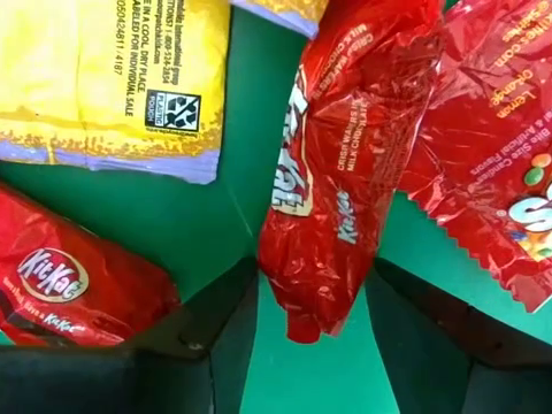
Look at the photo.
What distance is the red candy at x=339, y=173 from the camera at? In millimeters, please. approx. 83 mm
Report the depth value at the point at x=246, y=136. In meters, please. approx. 0.096 m
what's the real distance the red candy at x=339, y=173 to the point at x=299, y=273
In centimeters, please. approx. 2.8 cm
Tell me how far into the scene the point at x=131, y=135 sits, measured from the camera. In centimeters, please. approx. 8.9 cm
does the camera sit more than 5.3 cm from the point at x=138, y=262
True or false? true
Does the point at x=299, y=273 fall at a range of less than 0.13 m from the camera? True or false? true
